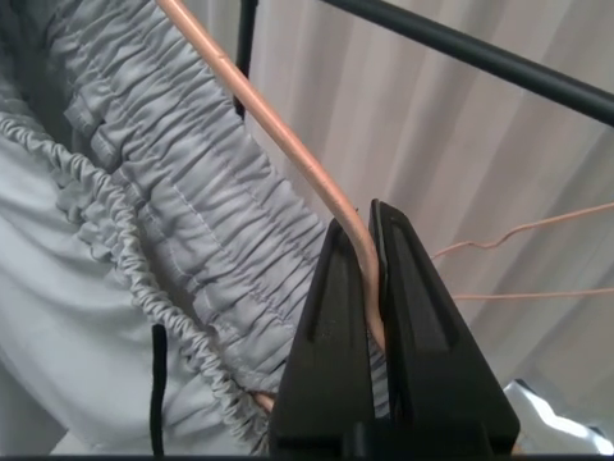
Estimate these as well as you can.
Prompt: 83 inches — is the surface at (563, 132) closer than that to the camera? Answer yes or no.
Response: Yes.

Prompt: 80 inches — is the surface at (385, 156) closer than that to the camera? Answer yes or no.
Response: Yes.

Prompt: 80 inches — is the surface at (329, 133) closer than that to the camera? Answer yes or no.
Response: Yes.

